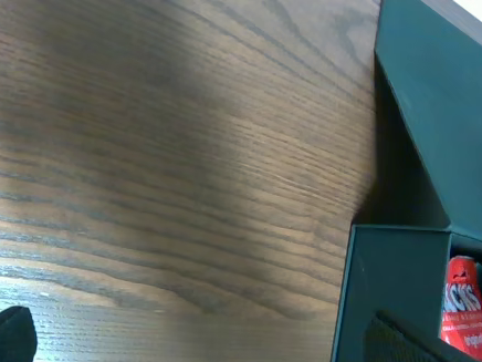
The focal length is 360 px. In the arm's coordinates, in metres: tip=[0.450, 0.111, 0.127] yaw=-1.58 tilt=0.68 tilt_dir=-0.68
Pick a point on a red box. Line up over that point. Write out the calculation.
Red box: pixel (462, 313)
Where the gripper would land: (94, 266)
Error right in the image ≈ 0.288 m
Error up in the image ≈ -0.047 m
Image right, in the arm's axes = (cos(yaw), sin(yaw)) = (cos(-1.58), sin(-1.58)) = (-0.009, -1.000)
Image up, in the arm's axes = (-sin(yaw), cos(yaw)) = (1.000, -0.009)
Move = error right × image right + error up × image up = 0.288 × (-0.009, -1.000) + (-0.047) × (1.000, -0.009) = (-0.050, -0.288) m
New position = tip + move = (0.450, 0.111) + (-0.050, -0.288) = (0.400, -0.177) m
Distance to move = √((-0.050)² + (-0.288)²) = 0.292 m
Lined up to begin with (within 0.02 m)? 0.292 ≥ 0.02, so no
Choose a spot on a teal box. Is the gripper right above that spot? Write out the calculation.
Teal box: pixel (452, 205)
Where the gripper would land: (94, 266)
Error right in the image ≈ 0.231 m
Error up in the image ≈ 0.040 m
Image right, in the arm's axes = (cos(yaw), sin(yaw)) = (cos(-1.58), sin(-1.58)) = (-0.009, -1.000)
Image up, in the arm's axes = (-sin(yaw), cos(yaw)) = (1.000, -0.009)
Move = error right × image right + error up × image up = 0.231 × (-0.009, -1.000) + 0.040 × (1.000, -0.009) = (0.038, -0.231) m
New position = tip + move = (0.450, 0.111) + (0.038, -0.231) = (0.488, -0.120) m
Distance to move = √(0.038² + (-0.231)²) = 0.234 m
Lined up (within 0.02 m)? 0.234 ≥ 0.02, so no
